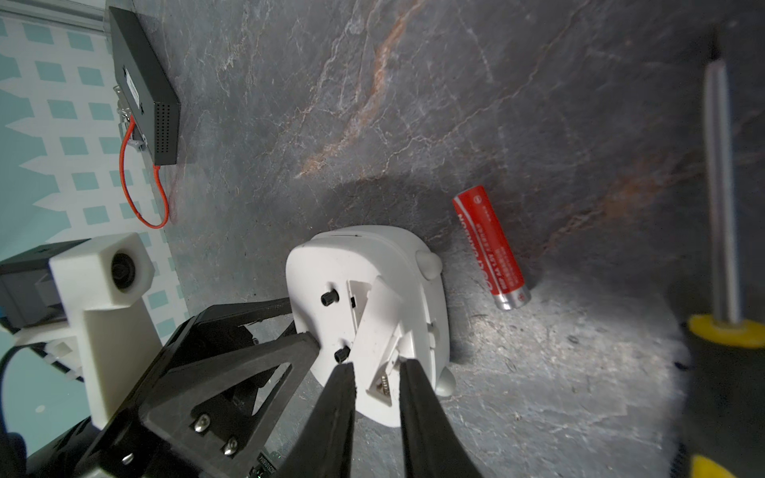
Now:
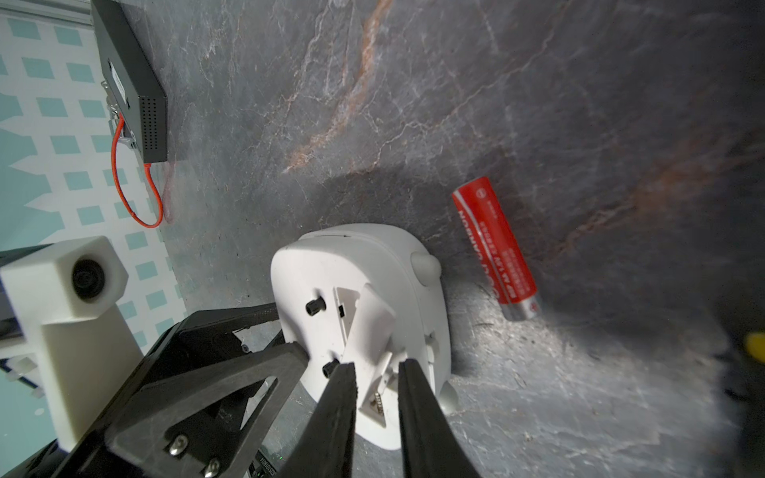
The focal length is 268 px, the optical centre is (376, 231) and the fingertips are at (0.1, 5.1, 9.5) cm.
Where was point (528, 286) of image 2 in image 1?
[517, 279]
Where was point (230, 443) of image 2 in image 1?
[246, 425]
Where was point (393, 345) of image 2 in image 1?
[399, 331]
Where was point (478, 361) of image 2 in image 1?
[474, 349]
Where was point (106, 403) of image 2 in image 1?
[132, 386]
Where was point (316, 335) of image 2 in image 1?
[327, 325]
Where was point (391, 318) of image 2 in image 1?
[399, 306]
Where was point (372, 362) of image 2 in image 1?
[381, 347]
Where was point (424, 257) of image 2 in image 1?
[428, 255]
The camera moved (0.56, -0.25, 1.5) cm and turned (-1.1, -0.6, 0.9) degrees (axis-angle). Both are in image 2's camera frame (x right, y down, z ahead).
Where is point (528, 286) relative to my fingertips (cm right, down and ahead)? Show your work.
Match in image 1: (517, 279)
Lens distortion: small
Without the rotation = (517, 279) rotated by (1.1, 0.6, -0.9) degrees = (521, 272)
Parallax in y = 272 - 286 = -14 px
Pixels from centre = 272 - 231 = 41 px
Depth = (focal length * move down - pixels from centre * move ahead) / parallax = (268 * (-0.25) - 41 * 1.5) / (-14) = (-67 - 61.5) / (-14) = -128.5 / (-14) = 9.2 cm
Right of the camera ~ 5.2 cm
Down from the camera ~ 1.7 cm
From the fingertips = (right, down, depth) - fingertips = (5.2, 1.7, 9.2) - (0.1, 5.1, 9.5) = (5.1, -3.4, -0.3) cm
Would the fingertips close on that exact spot? no
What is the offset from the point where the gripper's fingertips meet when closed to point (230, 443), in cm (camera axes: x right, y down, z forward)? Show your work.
Match in image 1: (246, 425)
Lens distortion: small
Without the rotation = (246, 425) rotated by (1.1, 0.6, -0.9) degrees = (254, 418)
Parallax in y = 418 - 443 = -25 px
Pixels from centre = 418 - 231 = 187 px
Depth = (focal length * move down - pixels from centre * move ahead) / parallax = (268 * (-0.25) - 187 * 1.5) / (-25) = (-67 - 280.5) / (-25) = -347.5 / (-25) = 13.9 cm
Right of the camera ~ -7.6 cm
Down from the camera ~ 10.3 cm
From the fingertips = (right, down, depth) - fingertips = (-7.6, 10.3, 13.9) - (0.1, 5.1, 9.5) = (-7.7, 5.2, 4.4) cm
Would the fingertips close on that exact spot? no
